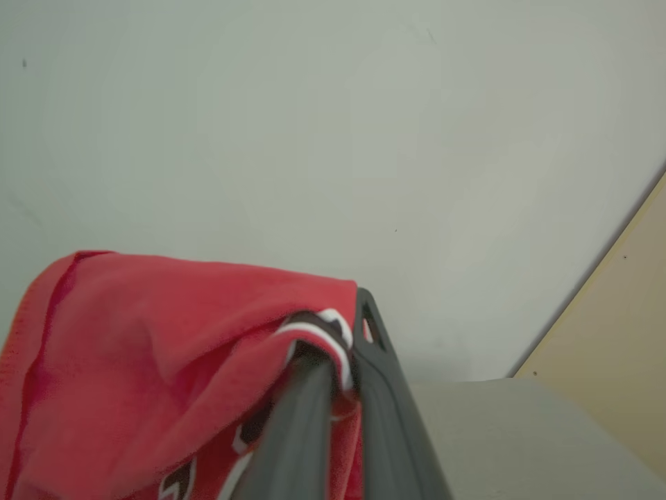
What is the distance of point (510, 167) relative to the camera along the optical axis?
506 mm

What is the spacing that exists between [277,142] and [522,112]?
1.101 feet

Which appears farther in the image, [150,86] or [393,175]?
[393,175]

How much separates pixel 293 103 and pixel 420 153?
175mm

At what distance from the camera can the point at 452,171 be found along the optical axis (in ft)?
1.564

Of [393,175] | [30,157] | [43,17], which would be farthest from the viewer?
[393,175]

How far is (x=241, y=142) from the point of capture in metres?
0.381

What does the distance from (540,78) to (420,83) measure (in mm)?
180

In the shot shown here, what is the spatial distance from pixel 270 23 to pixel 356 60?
0.302 ft

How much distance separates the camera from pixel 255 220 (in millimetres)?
425

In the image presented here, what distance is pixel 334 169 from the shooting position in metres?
0.424

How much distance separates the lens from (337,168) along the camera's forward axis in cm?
42.6

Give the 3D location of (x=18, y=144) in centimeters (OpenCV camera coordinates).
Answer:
(-29.5, -9.9, 32.7)

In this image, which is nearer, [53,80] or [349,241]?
[53,80]

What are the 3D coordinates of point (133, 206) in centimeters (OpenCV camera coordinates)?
(-21.4, -4.6, 37.6)

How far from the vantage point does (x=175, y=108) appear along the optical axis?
0.351 metres

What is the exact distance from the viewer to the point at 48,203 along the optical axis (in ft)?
1.157

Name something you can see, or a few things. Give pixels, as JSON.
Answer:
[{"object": "jersey", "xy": [186, 326]}]
